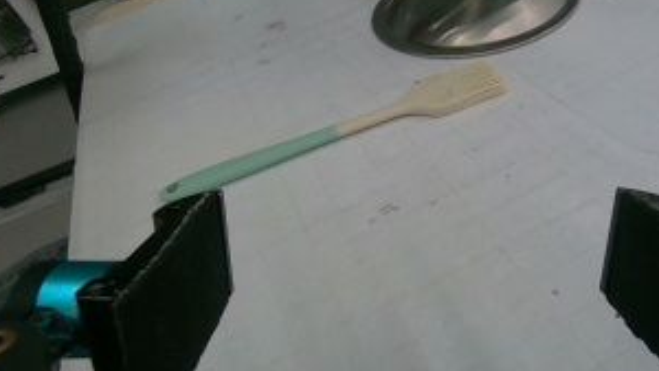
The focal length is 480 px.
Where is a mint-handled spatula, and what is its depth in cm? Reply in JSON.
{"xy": [458, 88], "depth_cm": 27.1}
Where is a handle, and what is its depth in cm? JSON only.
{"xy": [238, 167], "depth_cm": 26.9}
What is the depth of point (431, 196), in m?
0.228
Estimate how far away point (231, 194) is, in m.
0.262
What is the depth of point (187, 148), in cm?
30.1
